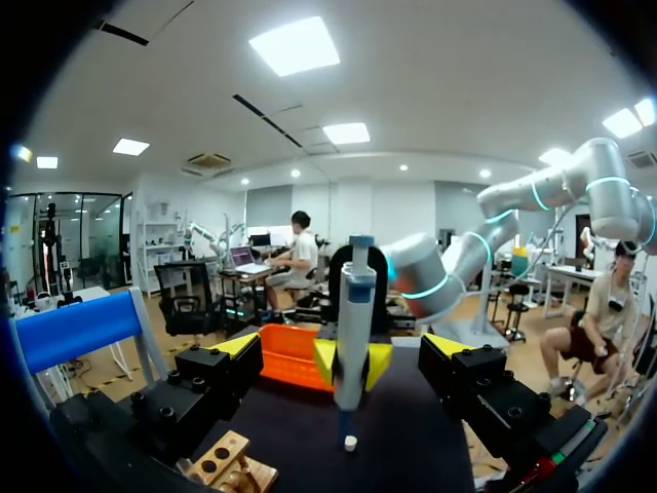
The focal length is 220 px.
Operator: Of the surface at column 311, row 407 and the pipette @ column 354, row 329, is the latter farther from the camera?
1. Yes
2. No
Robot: 2
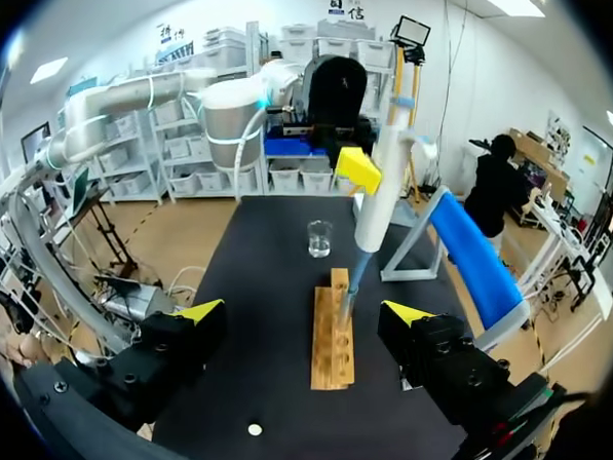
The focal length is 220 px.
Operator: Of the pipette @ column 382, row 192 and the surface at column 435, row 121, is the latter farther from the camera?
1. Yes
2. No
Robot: 1
